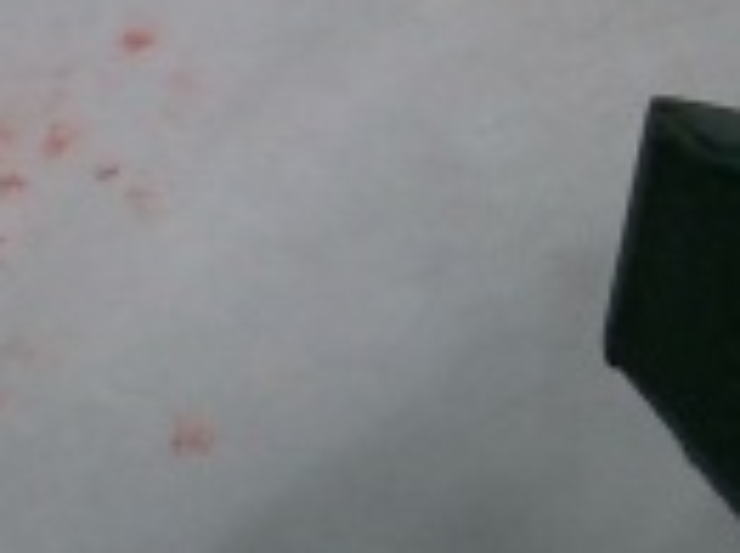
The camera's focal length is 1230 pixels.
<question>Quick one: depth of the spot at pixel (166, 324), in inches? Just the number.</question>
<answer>5.5</answer>
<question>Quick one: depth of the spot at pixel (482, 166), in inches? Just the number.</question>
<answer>5.7</answer>
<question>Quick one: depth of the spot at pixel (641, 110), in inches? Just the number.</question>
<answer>5.7</answer>
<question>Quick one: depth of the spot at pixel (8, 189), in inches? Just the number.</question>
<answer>6.0</answer>
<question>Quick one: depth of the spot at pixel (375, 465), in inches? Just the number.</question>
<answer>5.1</answer>
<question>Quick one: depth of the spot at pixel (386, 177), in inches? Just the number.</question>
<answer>5.7</answer>
